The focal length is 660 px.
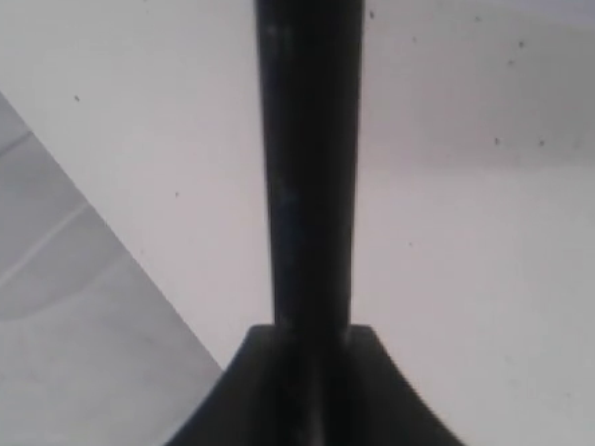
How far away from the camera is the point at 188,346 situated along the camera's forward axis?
16.22 inches

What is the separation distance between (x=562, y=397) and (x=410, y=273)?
0.154ft

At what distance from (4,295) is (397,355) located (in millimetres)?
222

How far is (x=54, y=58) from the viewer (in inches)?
8.72

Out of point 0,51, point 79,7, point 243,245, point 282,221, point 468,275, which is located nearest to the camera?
point 282,221

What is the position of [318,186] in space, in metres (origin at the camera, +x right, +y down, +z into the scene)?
(0.003, -0.005, 0.084)

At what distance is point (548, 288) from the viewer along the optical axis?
0.141m

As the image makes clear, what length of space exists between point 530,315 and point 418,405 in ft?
0.234

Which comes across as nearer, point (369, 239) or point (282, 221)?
point (282, 221)

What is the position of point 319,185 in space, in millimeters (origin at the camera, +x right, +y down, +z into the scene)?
(3, -5, 84)

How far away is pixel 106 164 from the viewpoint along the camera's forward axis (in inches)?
10.15

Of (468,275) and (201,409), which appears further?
(468,275)

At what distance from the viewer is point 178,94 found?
7.23 inches

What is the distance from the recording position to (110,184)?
270 millimetres

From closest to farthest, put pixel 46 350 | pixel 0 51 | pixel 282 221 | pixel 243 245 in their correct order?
pixel 282 221 → pixel 243 245 → pixel 0 51 → pixel 46 350

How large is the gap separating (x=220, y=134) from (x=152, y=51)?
2.9cm

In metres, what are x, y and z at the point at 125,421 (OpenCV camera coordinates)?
(-0.100, 0.115, 0.393)

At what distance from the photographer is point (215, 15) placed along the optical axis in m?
0.149

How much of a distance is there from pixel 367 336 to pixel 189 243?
15.5cm

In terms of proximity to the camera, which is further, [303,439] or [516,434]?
[516,434]

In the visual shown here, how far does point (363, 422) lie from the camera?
8.7 cm

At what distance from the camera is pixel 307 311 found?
3.68 inches

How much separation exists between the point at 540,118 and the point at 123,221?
0.216m
